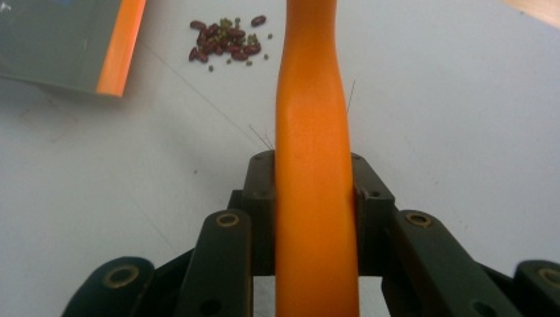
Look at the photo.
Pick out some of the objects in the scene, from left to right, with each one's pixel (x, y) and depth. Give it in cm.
red kidney bean: [198, 25]; 27.3 cm
red kidney bean: [235, 33]; 26.4 cm
red kidney bean: [238, 56]; 25.7 cm
red kidney bean: [251, 49]; 26.0 cm

